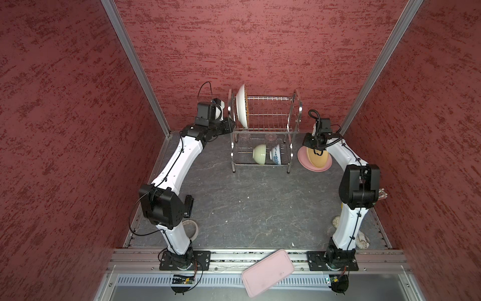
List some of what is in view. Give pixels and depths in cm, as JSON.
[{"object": "pale green bowl", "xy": [259, 153], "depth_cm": 94.8}, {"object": "blue white porcelain bowl", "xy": [275, 155], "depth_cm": 94.6}, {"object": "black stapler", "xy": [189, 200], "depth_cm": 90.5}, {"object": "white patterned plate", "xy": [241, 99], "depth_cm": 74.9}]
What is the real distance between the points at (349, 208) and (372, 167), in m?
0.145
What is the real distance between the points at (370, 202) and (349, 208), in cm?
6.1
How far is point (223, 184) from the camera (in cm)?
98.5
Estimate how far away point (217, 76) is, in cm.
95.2
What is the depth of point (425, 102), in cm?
68.4
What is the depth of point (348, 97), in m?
1.061
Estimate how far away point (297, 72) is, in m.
0.930
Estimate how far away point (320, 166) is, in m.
1.030
